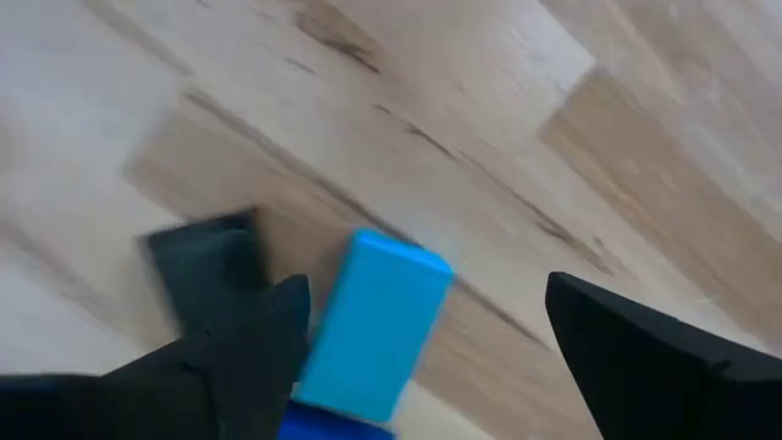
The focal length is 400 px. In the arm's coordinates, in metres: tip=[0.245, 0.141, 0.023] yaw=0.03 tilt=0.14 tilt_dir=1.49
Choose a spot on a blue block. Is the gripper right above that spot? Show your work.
Blue block: pixel (372, 324)
Where the gripper would land: (430, 261)
Gap right in the image: about -0.019 m
Gap up in the image: about -0.020 m
Image right, in the arm's axes = (cos(yaw), sin(yaw)) = (cos(0.03), sin(0.03)) = (1.000, 0.030)
Image up, in the arm's axes = (-sin(yaw), cos(yaw)) = (-0.030, 1.000)
Move = gap right * image right + gap up * image up = -0.019 * (1.000, 0.030) + (-0.020) * (-0.030, 1.000) = (-0.018, -0.021) m
New position = tip + move = (0.245, 0.141) + (-0.018, -0.021) = (0.227, 0.120) m
Length of the move = sqrt((-0.018)^2 + (-0.021)^2) = 0.028 m
Lined up (within 0.02 m)? 0.028 >= 0.02, so no
